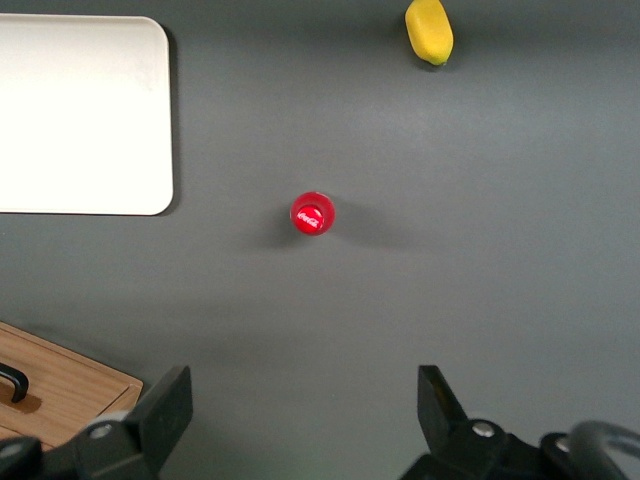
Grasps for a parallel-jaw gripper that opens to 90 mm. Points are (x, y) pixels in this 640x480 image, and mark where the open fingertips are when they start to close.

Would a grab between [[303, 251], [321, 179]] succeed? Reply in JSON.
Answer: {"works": true}

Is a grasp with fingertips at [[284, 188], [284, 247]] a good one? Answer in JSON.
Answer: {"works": false, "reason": "slips"}

